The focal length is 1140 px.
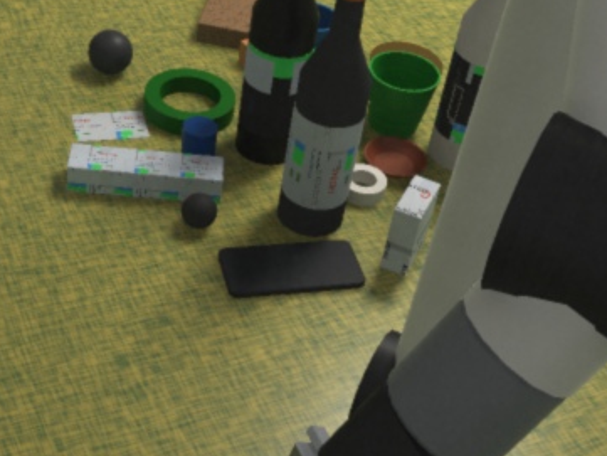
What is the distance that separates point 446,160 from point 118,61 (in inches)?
16.75

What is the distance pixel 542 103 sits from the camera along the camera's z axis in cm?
77.1

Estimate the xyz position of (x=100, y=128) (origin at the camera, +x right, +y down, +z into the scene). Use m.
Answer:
(-0.244, -0.119, 1.368)

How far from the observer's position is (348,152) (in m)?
1.209

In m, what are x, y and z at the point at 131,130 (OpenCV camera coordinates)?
(-0.207, -0.118, 1.375)

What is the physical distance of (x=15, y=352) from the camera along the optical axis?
108.5 cm

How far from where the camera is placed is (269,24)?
1.243 metres

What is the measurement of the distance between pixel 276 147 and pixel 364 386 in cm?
46.8

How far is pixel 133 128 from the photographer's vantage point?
4.520 ft

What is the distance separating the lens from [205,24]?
1528 millimetres

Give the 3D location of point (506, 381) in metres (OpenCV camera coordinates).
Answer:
(0.094, 0.071, 0.530)

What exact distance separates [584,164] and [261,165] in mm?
875

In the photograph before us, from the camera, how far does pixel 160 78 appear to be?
1.426m

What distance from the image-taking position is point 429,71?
1438 millimetres

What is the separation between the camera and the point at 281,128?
1.329 meters
